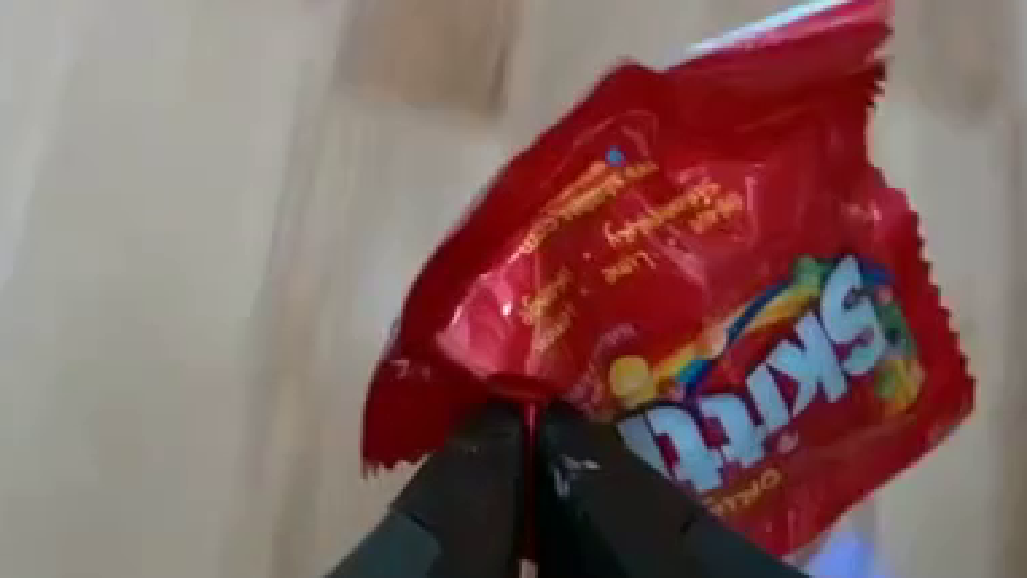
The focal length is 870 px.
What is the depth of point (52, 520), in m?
0.152
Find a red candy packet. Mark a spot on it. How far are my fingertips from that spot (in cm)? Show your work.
Where the fingertips would meet: at (530, 444), depth ≈ 11.0 cm
Red candy packet: at (673, 280), depth ≈ 10.3 cm
Forward = object depth - fingertip depth = 10.3 - 11.0 = -0.7 cm
Right of the fingertips ≈ 1.6 cm
Down from the fingertips ≈ -2.0 cm
Total distance = √(forward² + right² + down²) = √((-0.7)² + 1.6² + (-2.0)²) = 2.7 cm
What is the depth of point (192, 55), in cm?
18.0
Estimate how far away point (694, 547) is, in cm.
6.8
